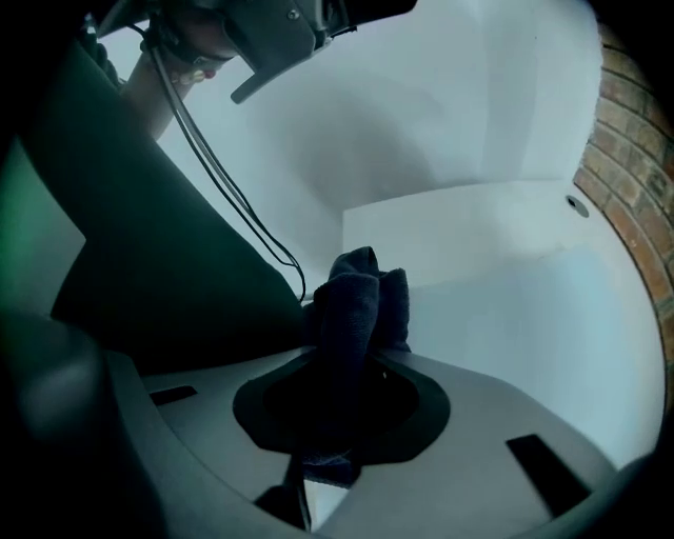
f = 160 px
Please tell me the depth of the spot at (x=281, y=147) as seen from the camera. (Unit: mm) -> About 273 mm.
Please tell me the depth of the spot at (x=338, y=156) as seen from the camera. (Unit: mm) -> About 273 mm.
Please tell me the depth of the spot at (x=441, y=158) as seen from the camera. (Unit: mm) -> About 239 mm.
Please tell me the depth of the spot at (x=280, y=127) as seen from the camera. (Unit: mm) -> About 236 mm.
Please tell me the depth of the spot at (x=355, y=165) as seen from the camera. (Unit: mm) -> About 284 mm.
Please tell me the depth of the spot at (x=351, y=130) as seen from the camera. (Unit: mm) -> About 230 mm.
